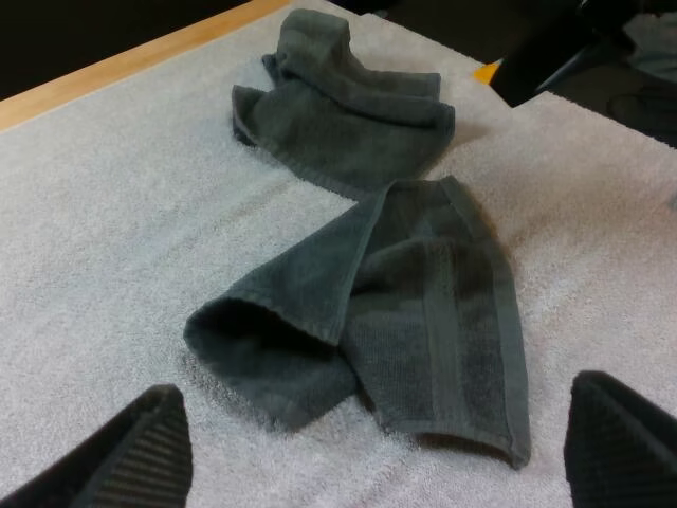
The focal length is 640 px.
Which would the camera see as farther away: the crumpled towel located at (340,115) or the loose towel located at (403,307)?

The crumpled towel is the more distant one.

Which sits in front relative to the camera, the spot at (504,322) or the spot at (89,127)?

The spot at (504,322) is in front.

In terms of distance to the camera, which is greater: the spot at (444,80) or the spot at (498,479)?

The farther one is the spot at (444,80).

Which one is less deep in the scene, the spot at (538,279) or the spot at (552,482)?

That's the spot at (552,482).

From the camera, how far is the spot at (550,251), in cm?

Approximately 52 cm.

Judging from the image, how far is the spot at (552,482) from the spot at (504,322), in cm?

Approximately 12 cm.

Between the loose towel located at (403,307) and the spot at (89,127), what's the distance, in cm?

Somewhere around 36 cm.

